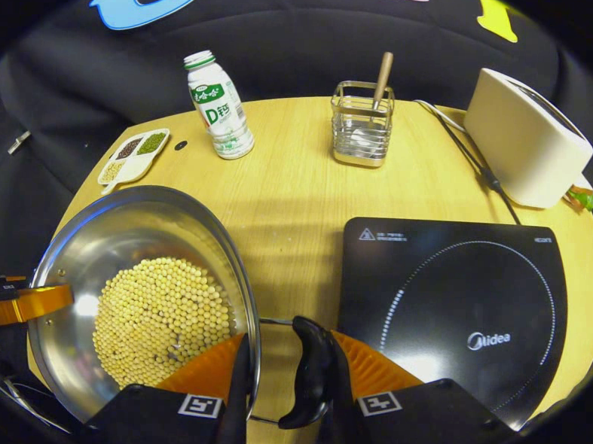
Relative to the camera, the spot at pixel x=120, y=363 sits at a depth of 15.3 cm.
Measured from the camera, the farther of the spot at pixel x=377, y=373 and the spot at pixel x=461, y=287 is the spot at pixel x=461, y=287.
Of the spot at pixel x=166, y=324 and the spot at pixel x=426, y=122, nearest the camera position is the spot at pixel x=166, y=324.
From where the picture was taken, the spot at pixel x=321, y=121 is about 40.8 cm away.
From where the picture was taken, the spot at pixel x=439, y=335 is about 14.8 cm away.
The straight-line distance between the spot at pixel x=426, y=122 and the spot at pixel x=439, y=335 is 42.3 cm.
